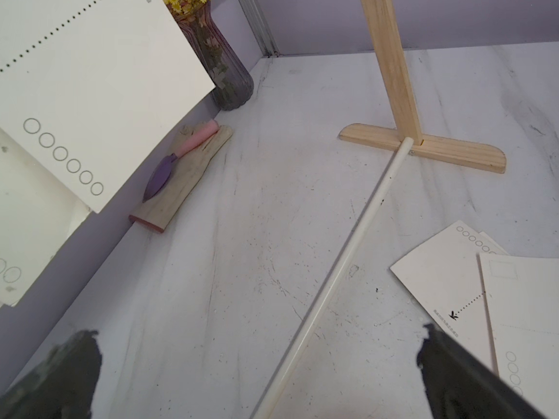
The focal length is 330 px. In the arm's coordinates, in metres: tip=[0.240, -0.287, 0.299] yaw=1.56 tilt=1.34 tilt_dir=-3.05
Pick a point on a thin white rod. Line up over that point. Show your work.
Thin white rod: pixel (289, 361)
Going straight down, the gripper lands: below the picture
Gap right in the picture ≈ -0.085 m
Gap up in the picture ≈ 0.089 m
Picture right, in the arm's axes = (cos(yaw), sin(yaw)) = (cos(1.56), sin(1.56)) = (0.011, 1.000)
Picture up, in the arm's axes = (-sin(yaw), cos(yaw)) = (-1.000, 0.011)
Move = gap right × picture right + gap up × picture up = -0.085 × (0.011, 1.000) + 0.089 × (-1.000, 0.011) = (-0.090, -0.084) m
Goal = tip + move = (0.240, -0.287) + (-0.090, -0.084) = (0.150, -0.371) m
Length of the move = √((-0.090)² + (-0.084)²) = 0.123 m
Lined up before the move (within 0.02 m)? 0.123 ≥ 0.02, so no
